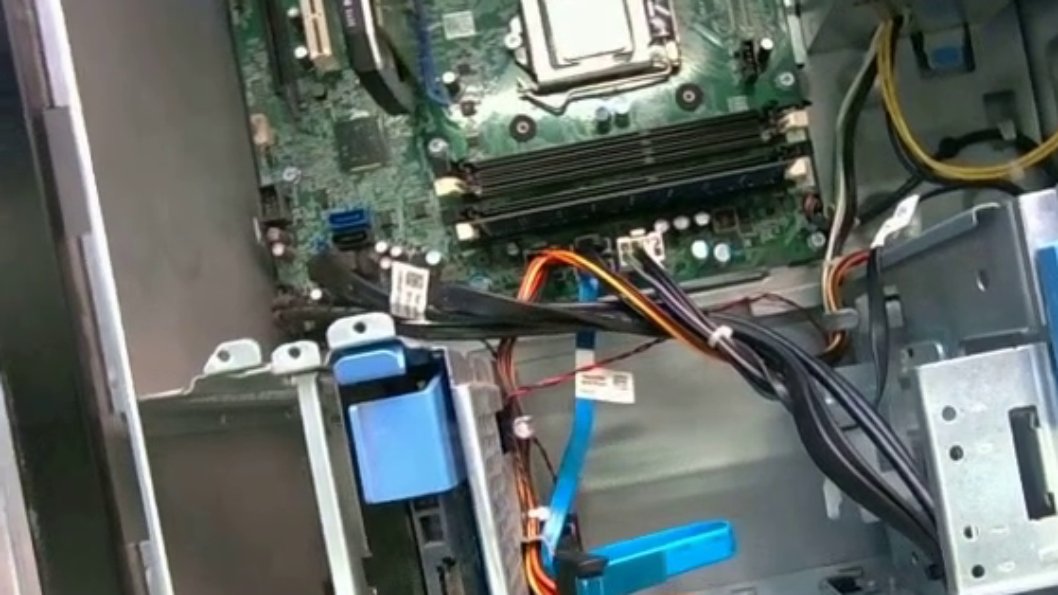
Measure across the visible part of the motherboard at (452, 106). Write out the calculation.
Actual size ≈ 24.3 cm
Edge pixels: (251, 116), (803, 91)
Size in pixels = √((803 - 251)² + (116 - 91)²) = 553 px
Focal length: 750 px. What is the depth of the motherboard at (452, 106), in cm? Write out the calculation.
Distance from the camera = focal length · actual size / size in pixels = 750 · 24.3 / 553 = 33.0 cm
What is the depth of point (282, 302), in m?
0.311
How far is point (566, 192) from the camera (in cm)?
32.7
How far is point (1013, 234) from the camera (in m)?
0.191
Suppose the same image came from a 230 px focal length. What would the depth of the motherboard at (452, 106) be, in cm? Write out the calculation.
Distance from the camera = focal length · actual size / size in pixels = 230 · 24.3 / 553 = 10.1 cm
